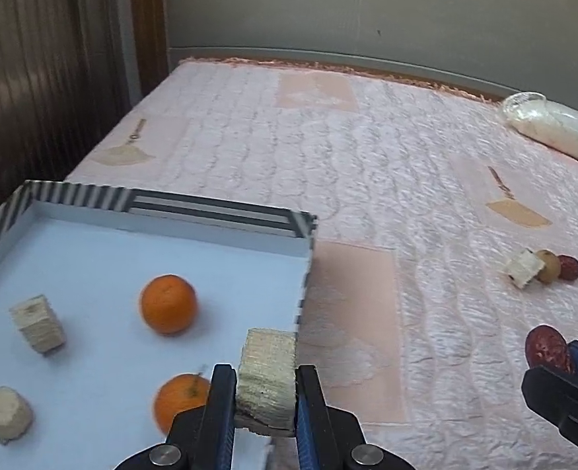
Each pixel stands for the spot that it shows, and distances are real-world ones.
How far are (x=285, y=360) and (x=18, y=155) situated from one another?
0.492 metres

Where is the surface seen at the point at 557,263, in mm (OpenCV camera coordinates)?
(210, 16, 268)

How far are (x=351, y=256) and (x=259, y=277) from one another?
67 mm

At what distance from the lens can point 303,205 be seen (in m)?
0.319

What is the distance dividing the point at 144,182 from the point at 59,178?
0.982ft

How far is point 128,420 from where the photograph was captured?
173mm

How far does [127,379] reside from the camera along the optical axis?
0.626 ft

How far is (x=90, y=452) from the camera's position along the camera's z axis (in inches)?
6.15

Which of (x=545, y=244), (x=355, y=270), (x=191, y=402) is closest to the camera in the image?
(x=191, y=402)

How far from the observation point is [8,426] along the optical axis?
14.5cm

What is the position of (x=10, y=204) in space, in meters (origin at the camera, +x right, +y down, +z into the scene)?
(-0.202, -0.028, 0.248)

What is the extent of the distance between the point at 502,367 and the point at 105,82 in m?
0.696

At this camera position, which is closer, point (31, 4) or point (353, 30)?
point (31, 4)

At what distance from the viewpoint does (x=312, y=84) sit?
0.542 meters

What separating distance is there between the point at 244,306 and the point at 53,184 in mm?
171

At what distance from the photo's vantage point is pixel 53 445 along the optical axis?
155 mm

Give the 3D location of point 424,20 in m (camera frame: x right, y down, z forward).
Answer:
(0.262, -0.416, 0.674)

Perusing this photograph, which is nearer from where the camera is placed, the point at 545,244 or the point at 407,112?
the point at 545,244

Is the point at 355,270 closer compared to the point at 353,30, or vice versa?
the point at 355,270

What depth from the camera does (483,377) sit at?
0.685 ft

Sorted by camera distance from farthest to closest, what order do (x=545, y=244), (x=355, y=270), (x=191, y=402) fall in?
1. (x=545, y=244)
2. (x=355, y=270)
3. (x=191, y=402)

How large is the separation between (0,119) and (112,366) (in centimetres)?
38.0

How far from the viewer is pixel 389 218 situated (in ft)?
1.036
